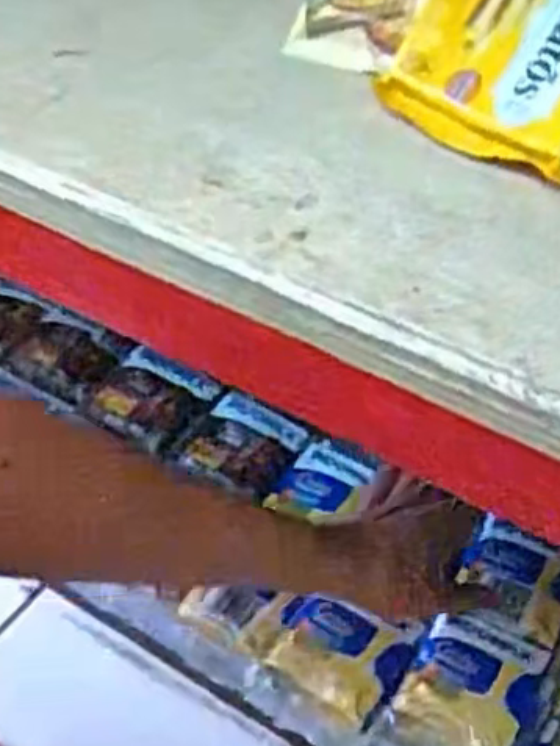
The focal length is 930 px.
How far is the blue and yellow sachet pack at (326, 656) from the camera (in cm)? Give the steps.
Edges: (252, 631), (402, 678)
Real size ≈ 10.4 cm
Size in pixels = sqrt((402 - 252)^2 + (678 - 631)^2) = 157 px
Depth = focal length * real size / size in pixels = 930 * 10.4 / 157 = 61.6 cm
